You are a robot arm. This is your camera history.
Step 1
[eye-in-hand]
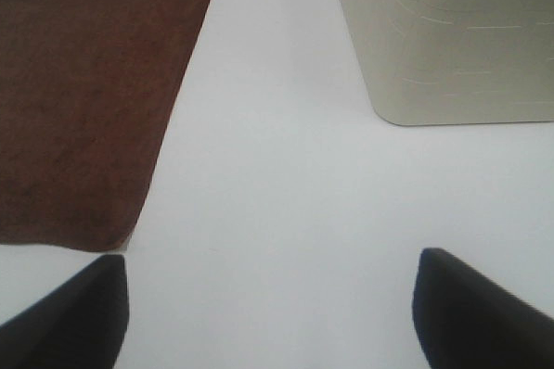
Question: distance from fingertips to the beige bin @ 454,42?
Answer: 324 millimetres

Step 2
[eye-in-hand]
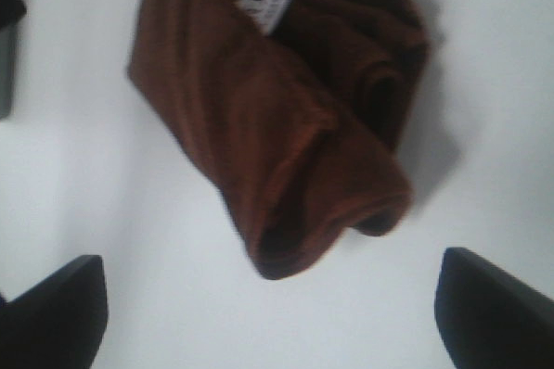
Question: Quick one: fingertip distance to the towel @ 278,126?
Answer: 69 millimetres

